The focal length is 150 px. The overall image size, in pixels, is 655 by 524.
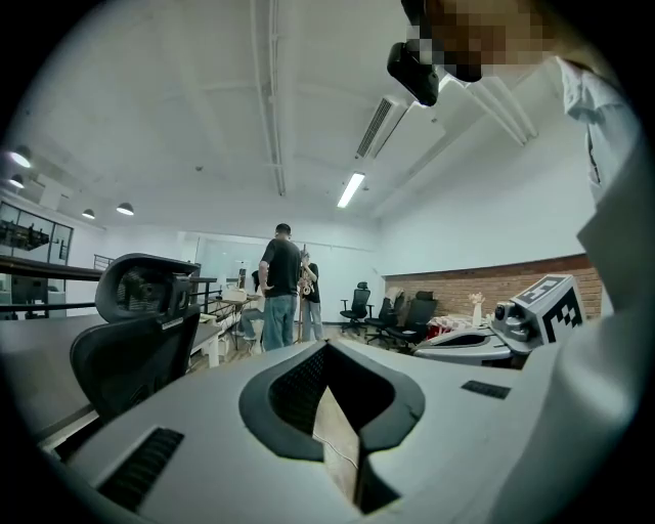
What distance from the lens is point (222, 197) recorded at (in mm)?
3404

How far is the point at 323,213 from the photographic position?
3965 millimetres

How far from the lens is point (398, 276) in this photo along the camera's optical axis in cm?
347.9

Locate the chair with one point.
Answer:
[134,337]

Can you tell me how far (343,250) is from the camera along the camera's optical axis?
399.1 cm

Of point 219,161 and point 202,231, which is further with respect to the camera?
point 202,231

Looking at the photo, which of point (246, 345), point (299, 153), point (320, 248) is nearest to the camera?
point (246, 345)

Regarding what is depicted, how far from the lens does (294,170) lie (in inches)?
116.94

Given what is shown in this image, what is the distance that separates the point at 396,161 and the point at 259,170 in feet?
9.312

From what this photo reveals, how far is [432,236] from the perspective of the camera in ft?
8.040

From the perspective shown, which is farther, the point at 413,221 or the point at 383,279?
the point at 383,279

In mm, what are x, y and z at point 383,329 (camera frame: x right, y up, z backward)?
(1027, -1245, -2645)

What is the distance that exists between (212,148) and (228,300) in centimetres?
298.7

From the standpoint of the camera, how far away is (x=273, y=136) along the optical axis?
2008mm

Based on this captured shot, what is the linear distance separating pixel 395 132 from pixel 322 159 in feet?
4.810

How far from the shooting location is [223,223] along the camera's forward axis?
3411 millimetres

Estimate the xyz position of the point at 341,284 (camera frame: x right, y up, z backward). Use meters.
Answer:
(0.342, -0.561, -3.910)

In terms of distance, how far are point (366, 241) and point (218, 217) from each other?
3984 mm
